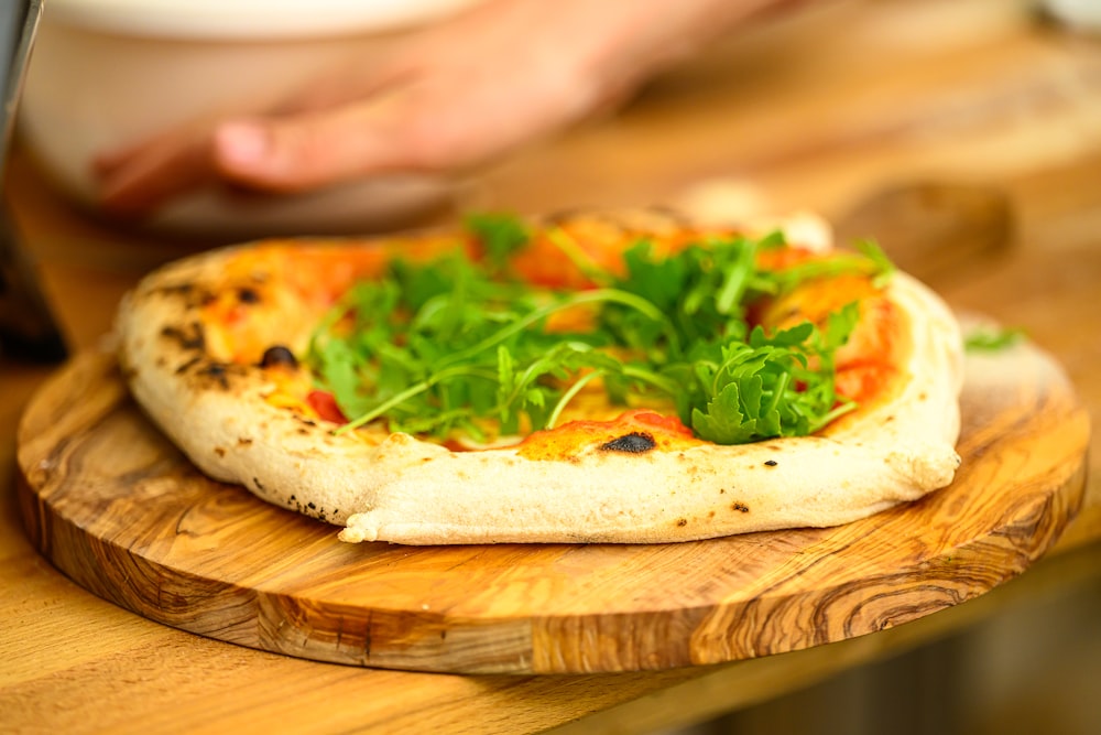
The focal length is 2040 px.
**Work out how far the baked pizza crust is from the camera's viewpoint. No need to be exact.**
25 inches.

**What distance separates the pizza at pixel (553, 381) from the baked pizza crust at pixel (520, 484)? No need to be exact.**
3 inches.

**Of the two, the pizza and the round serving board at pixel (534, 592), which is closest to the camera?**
The round serving board.

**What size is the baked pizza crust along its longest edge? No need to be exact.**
10 inches.

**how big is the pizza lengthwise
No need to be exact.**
11 inches.

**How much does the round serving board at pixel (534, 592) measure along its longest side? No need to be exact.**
12 inches.

